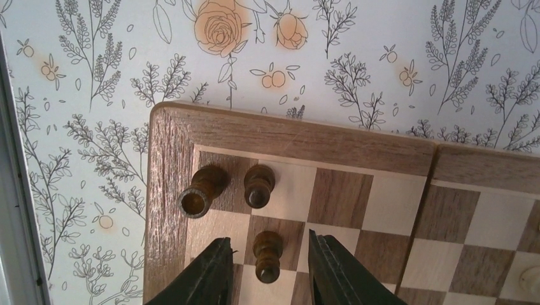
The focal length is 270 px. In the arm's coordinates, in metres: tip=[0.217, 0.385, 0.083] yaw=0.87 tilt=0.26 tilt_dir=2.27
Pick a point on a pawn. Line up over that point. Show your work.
Pawn: at (269, 241)
Going straight down, the gripper lands at: (273, 202)
Offset right in the picture ~ -0.002 m
Offset up in the picture ~ -0.019 m
Picture right, in the arm's axes = (cos(yaw), sin(yaw)) = (cos(0.87), sin(0.87)) = (0.645, 0.764)
Picture up, in the arm's axes = (-sin(yaw), cos(yaw)) = (-0.764, 0.645)
Move = offset right * picture right + offset up * picture up = -0.002 * (0.645, 0.764) + (-0.019) * (-0.764, 0.645) = (0.013, -0.014) m
Goal = tip + move = (0.217, 0.385) + (0.013, -0.014) = (0.230, 0.371) m
Distance to move = sqrt(0.013**2 + (-0.014)**2) = 0.019 m
Lined up before the move (within 0.02 m)? 0.019 < 0.02, so yes
